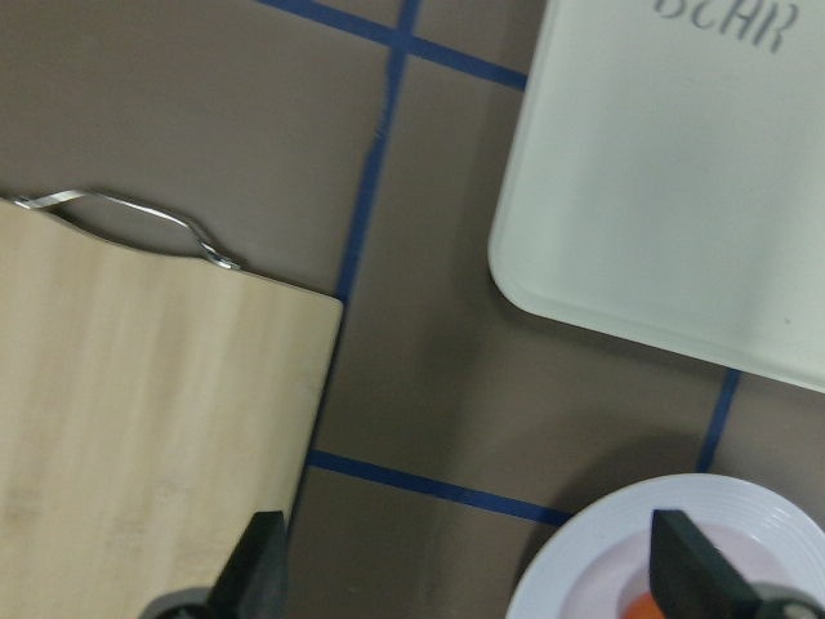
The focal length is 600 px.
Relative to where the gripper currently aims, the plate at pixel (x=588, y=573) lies 9.7 cm to the right and 13.1 cm down.
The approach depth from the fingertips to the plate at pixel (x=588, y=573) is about 20.4 cm.
